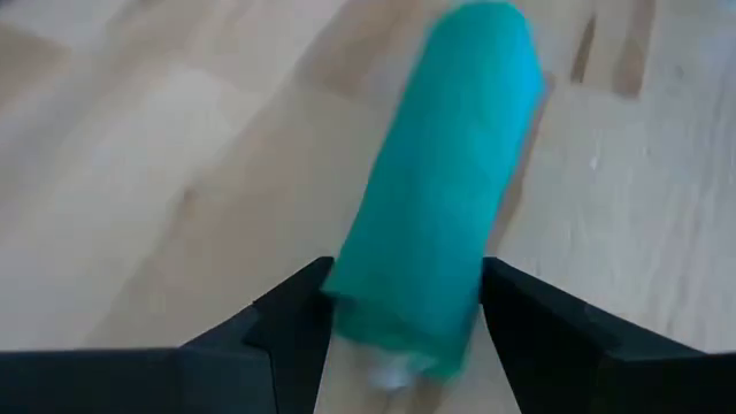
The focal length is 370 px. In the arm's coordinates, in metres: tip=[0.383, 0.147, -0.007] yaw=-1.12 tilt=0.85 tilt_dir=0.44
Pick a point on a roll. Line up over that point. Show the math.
Roll: pixel (443, 189)
Where the gripper would land: (410, 271)
Offset right in the image ≈ 0.007 m
Offset up in the image ≈ 0.014 m
Image right, in the arm's axes = (cos(yaw), sin(yaw)) = (cos(-1.12), sin(-1.12)) = (0.436, -0.900)
Image up, in the arm's axes = (-sin(yaw), cos(yaw)) = (0.900, 0.436)
Move = offset right · image right + offset up · image up = 0.007 · (0.436, -0.900) + 0.014 · (0.900, 0.436) = (0.016, 0.000) m
Target = tip + move = (0.383, 0.147) + (0.016, 0.000) = (0.399, 0.147) m
Length of the move = √(0.016² + 0.000²) = 0.016 m
Lined up to begin with (within 0.02 m)? 0.016 < 0.02, so yes
